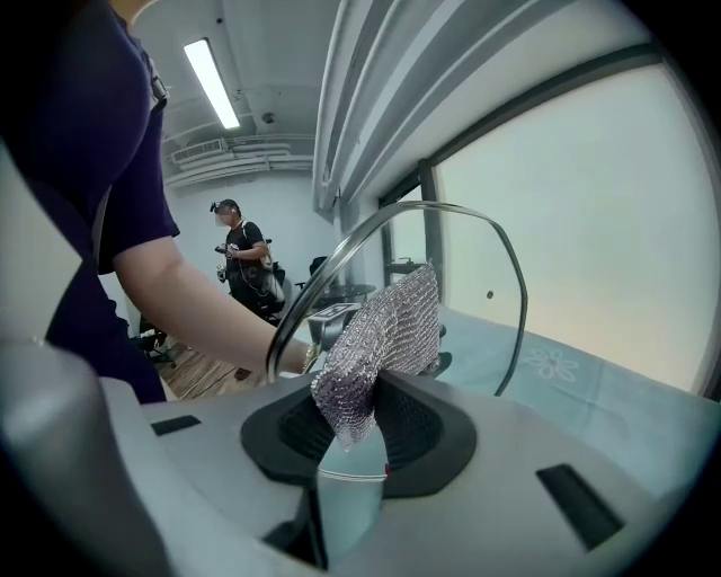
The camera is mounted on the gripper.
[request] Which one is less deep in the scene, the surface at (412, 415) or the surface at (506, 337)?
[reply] I'd say the surface at (412, 415).
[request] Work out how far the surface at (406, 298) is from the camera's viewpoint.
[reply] 11 cm or so.
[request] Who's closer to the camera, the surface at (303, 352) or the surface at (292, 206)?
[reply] Going with the surface at (303, 352).
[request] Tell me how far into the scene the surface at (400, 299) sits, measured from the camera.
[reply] Looks like 11 cm.
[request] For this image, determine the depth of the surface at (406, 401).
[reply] It's 7 cm away.
